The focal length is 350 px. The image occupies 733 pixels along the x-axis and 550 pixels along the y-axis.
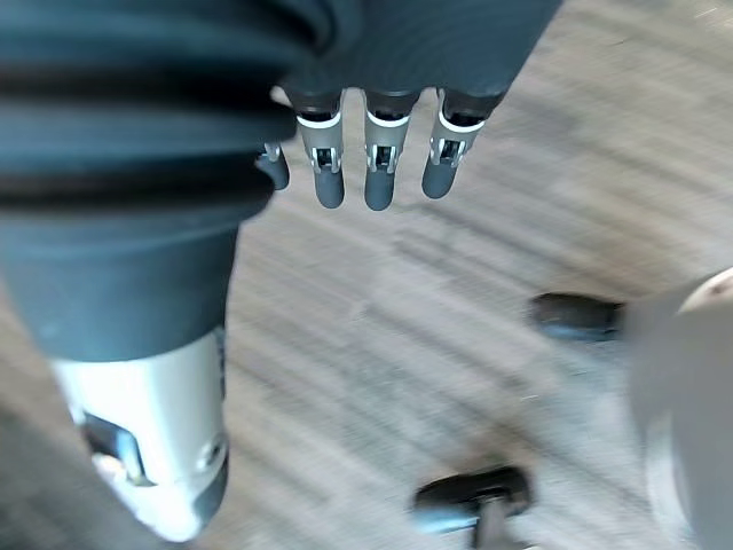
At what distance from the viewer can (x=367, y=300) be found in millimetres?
640

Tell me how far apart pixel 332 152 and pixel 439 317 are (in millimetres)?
515

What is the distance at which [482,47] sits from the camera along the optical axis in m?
0.065

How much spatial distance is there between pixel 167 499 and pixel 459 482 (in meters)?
0.549

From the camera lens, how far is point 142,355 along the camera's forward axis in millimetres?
75

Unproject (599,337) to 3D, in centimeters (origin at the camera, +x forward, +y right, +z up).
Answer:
(57.2, 40.0, -8.1)

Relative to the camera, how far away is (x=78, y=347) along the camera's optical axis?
7.0 centimetres

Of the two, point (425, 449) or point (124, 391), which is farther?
point (425, 449)

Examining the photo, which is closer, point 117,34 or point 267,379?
point 117,34

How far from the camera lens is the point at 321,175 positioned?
0.512 feet

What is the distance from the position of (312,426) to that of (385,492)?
16.6 cm

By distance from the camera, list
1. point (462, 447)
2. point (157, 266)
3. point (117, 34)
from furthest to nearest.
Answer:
point (462, 447), point (157, 266), point (117, 34)

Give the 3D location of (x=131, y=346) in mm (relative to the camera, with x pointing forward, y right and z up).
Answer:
(72, -47, -12)

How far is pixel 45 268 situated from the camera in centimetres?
5.7

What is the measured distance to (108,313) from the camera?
66mm

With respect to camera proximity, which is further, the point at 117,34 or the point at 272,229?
the point at 272,229

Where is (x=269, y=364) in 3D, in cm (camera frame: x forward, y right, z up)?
(64.4, -16.3, -14.3)

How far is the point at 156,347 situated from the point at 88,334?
1.2 cm

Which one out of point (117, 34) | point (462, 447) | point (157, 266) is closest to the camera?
point (117, 34)

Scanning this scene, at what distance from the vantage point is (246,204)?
0.066 m

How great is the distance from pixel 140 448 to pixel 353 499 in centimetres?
59.5

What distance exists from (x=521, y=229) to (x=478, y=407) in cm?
32.8

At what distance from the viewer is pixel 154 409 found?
0.083 m
